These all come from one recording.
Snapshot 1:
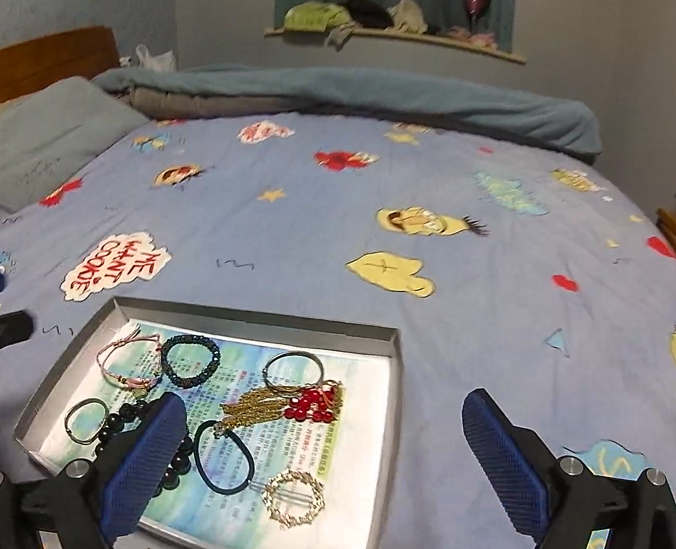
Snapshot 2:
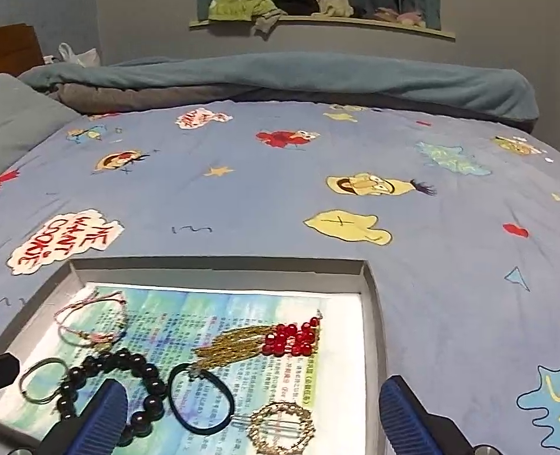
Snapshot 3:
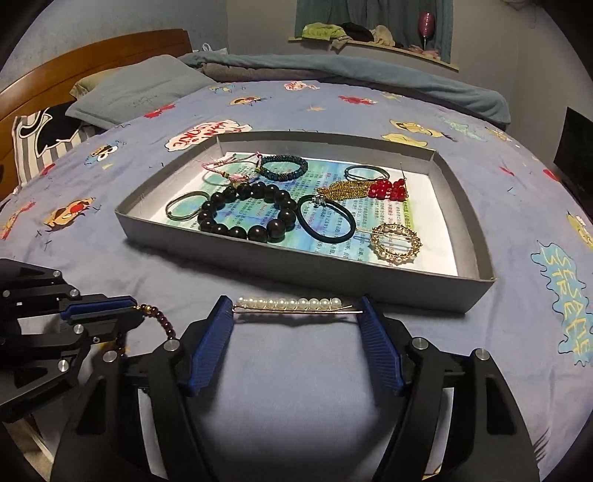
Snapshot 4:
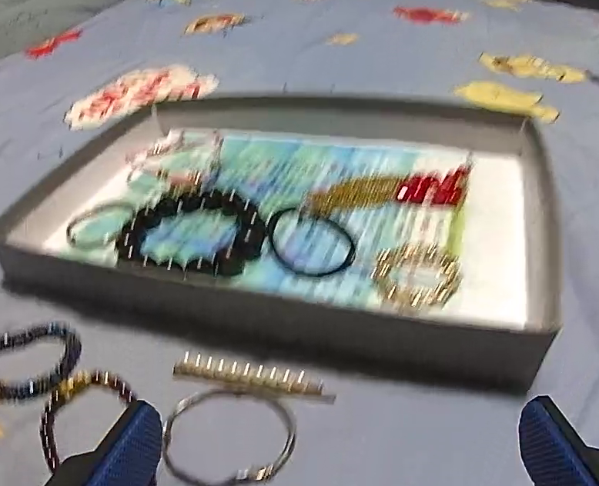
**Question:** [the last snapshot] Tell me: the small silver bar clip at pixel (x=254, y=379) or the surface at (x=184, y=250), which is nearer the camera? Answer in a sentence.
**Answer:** The nearer one is the small silver bar clip at pixel (x=254, y=379).

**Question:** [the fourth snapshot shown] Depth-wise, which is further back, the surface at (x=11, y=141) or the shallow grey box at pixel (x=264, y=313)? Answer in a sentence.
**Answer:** The surface at (x=11, y=141) is deeper.

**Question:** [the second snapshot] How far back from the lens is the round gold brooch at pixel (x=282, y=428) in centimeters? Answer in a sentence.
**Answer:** That's 19.5 cm.

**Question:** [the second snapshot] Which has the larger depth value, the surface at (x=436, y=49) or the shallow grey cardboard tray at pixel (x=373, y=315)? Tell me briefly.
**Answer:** The surface at (x=436, y=49), by depth.

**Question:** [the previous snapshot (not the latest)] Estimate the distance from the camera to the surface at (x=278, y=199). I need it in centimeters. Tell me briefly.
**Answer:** Depth: 19.6 cm.

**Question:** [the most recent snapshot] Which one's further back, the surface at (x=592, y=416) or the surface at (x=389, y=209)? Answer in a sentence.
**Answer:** The more distant is the surface at (x=389, y=209).

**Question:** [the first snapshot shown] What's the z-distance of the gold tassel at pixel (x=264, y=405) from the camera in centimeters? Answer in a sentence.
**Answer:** It's 24.8 cm away.

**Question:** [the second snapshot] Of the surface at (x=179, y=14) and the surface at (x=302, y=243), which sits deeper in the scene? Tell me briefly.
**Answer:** Looks like the surface at (x=179, y=14).

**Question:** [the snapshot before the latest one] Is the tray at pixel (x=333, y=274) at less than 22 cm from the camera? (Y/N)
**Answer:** Y

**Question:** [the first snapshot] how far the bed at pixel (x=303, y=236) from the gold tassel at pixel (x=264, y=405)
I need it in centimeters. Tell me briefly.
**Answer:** Just about 24.8 cm.

